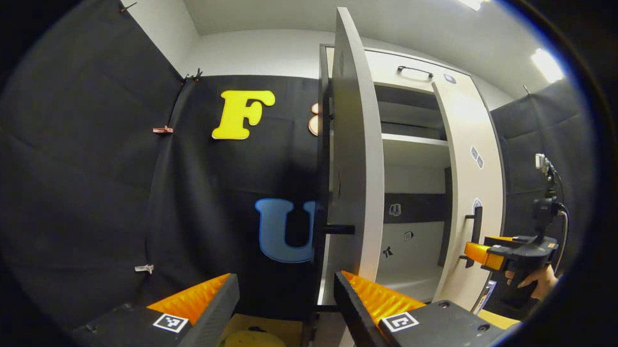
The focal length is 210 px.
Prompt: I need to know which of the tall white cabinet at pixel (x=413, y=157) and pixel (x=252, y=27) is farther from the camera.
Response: Pixel (x=252, y=27)

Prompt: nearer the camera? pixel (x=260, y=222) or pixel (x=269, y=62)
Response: Pixel (x=260, y=222)

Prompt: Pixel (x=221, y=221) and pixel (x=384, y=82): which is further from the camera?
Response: Pixel (x=221, y=221)

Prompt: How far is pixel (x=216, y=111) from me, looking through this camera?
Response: 36.1 inches

